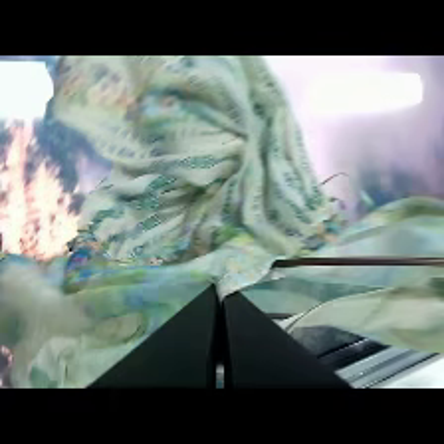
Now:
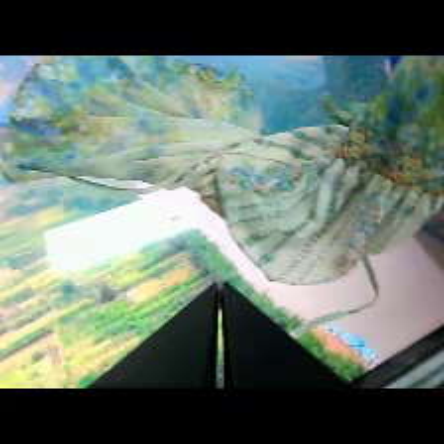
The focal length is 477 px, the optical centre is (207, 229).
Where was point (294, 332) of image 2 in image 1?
[301, 294]
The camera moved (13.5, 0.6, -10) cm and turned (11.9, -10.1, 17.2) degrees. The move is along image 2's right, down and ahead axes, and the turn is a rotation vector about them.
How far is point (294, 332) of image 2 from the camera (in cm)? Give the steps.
Same point in image 1: (301, 294)
Lens distortion: small
With the camera's turn undone = (301, 294) rotated by (-11.9, 10.1, -17.2) degrees = (431, 357)
Disparity in x = 431 - 294 = 137 px
Pixels from centre = 431 - 207 = 224 px
Depth = (focal length × move right - pixels from centre × move ahead) / disparity = (477 × 13.5 - 224 × (-10)) / 137 = (6439.5 - (-2240)) / 137 = 8679.5 / 137 = 63.4 cm
